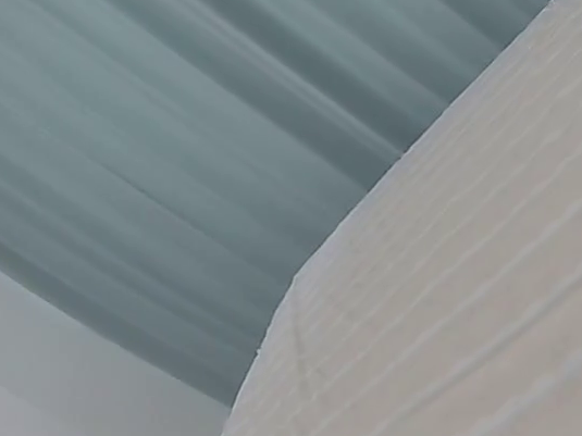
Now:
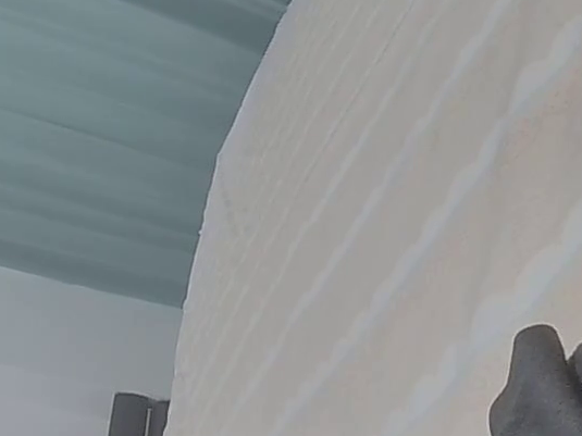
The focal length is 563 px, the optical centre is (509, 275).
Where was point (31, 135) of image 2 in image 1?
[116, 195]
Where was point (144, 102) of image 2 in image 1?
[234, 199]
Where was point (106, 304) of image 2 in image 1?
[140, 373]
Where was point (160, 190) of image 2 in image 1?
[226, 284]
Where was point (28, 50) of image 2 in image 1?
[137, 116]
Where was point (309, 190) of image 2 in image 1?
[421, 428]
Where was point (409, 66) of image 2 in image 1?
out of view
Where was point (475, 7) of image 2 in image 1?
out of view
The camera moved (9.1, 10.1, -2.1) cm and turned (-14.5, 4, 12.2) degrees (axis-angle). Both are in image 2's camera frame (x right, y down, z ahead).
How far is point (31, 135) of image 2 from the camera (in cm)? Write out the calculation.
In image 1: (116, 195)
Lens distortion: too large to triangulate
Depth by eye ≈ 150.6 cm
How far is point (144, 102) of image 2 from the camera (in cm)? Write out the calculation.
In image 1: (234, 199)
Lens distortion: too large to triangulate
Depth by eye ≈ 154.2 cm
